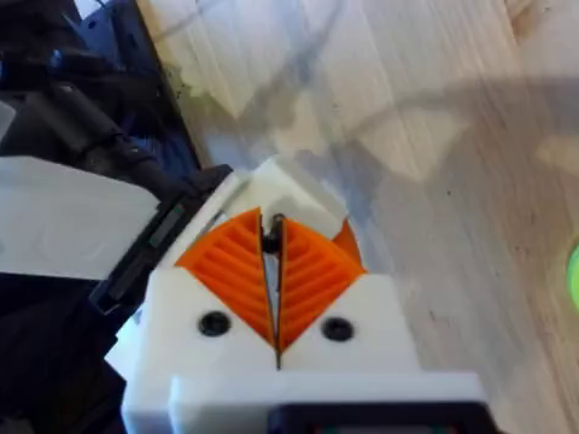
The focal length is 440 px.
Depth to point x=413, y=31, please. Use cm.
Approximately 34.4 centimetres.

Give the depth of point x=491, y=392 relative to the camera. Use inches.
Approximately 15.5 inches.

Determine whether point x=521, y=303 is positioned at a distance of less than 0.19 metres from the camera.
No.

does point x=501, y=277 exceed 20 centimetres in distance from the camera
Yes.

